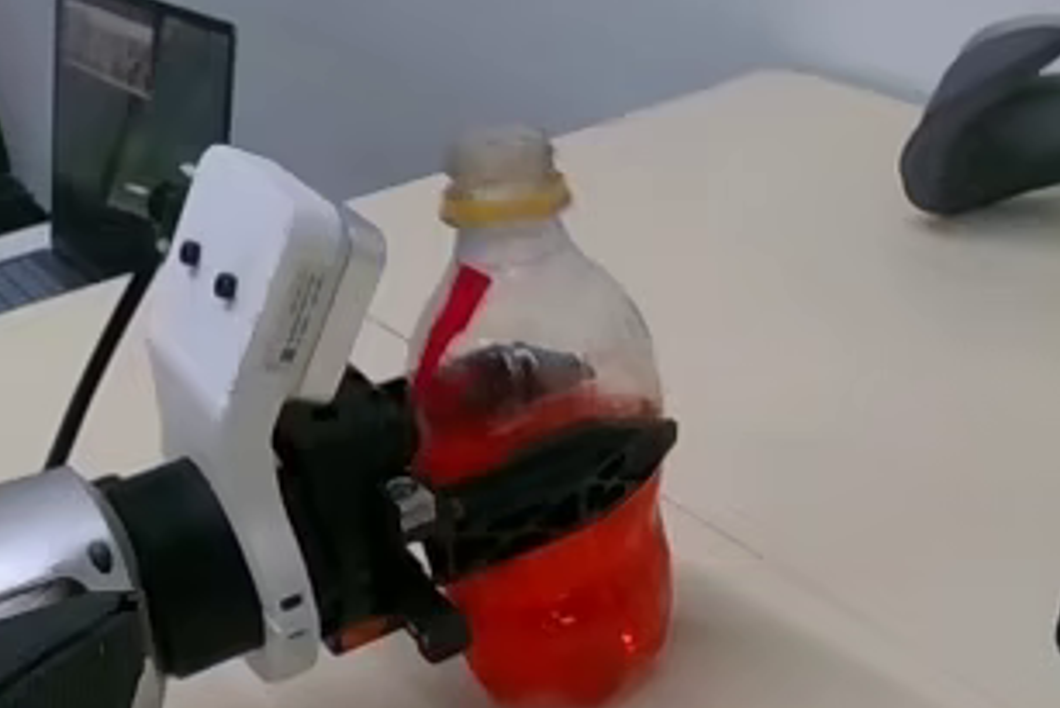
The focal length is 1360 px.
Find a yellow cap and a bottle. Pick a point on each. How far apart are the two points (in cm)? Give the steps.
Yellow cap: at (505, 177), depth ≈ 30.4 cm
Bottle: at (530, 347), depth ≈ 30.9 cm
Gap in the image plane ≈ 3.8 cm
Depth gap = 30.9 - 30.4 = 0.5 cm
Distance = √(gap in the image plane² + depth gap²) = √(3.8² + 0.5²) = 3.8 cm
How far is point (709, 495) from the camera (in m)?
0.446
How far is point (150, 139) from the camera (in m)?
0.883
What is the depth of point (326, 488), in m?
0.296
